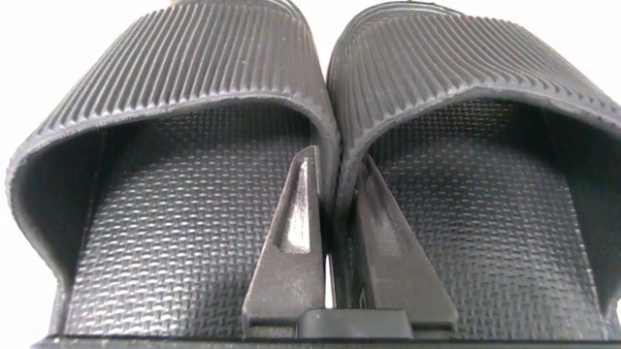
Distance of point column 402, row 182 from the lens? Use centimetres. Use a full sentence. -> Along the camera's viewing axis, point column 402, row 182 is 15.1 centimetres out.
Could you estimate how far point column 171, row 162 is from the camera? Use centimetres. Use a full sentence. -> The camera sees point column 171, row 162 at a depth of 14.7 centimetres.
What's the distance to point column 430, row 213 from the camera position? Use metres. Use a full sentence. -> Along the camera's viewing axis, point column 430, row 213 is 0.141 metres out.
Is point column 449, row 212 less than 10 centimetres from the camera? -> No.
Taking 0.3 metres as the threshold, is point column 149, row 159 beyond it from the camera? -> No.
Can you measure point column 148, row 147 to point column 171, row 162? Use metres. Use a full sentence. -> The distance separating point column 148, row 147 and point column 171, row 162 is roughly 0.012 metres.
